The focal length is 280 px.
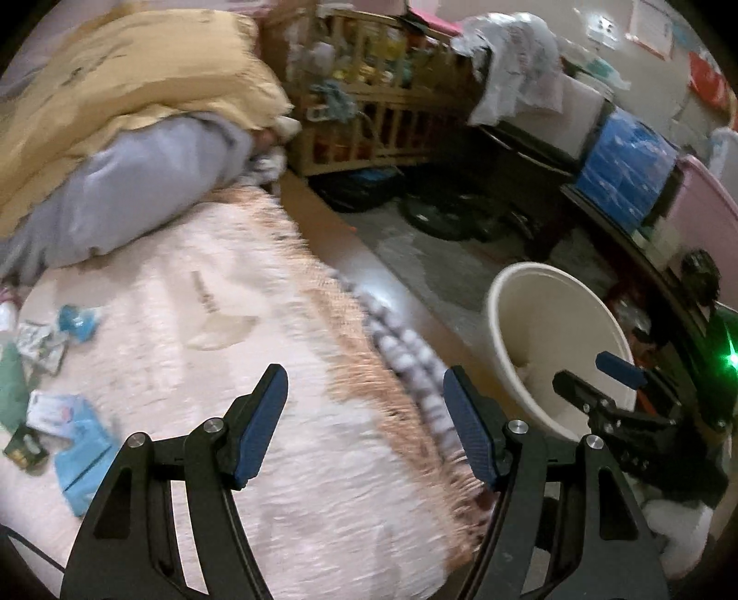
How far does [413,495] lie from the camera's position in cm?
15.8

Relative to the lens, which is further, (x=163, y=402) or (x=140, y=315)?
(x=140, y=315)

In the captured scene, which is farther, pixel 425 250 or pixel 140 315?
pixel 425 250

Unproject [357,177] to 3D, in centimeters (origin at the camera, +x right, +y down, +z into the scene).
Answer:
(-3.2, -49.3, 105.1)

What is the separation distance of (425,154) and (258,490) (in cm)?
131.2

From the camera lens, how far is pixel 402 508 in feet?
0.497

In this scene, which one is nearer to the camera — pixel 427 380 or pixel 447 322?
pixel 427 380

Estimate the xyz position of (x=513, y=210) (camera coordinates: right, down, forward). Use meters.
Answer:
(0.732, -0.451, 1.216)

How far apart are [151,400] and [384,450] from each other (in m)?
0.198

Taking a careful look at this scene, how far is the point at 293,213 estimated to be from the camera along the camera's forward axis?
14.05 inches

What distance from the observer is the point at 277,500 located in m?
0.147

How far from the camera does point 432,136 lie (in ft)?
3.541

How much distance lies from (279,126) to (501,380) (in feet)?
1.543

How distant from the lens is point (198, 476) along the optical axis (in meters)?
0.053

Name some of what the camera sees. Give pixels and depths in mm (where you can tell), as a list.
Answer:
- yellow blanket (129,83)
- pink fuzzy bedspread (231,369): 208 mm

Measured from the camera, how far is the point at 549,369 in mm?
435

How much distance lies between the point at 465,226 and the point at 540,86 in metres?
0.705

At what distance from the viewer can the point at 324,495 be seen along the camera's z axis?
15.3 centimetres
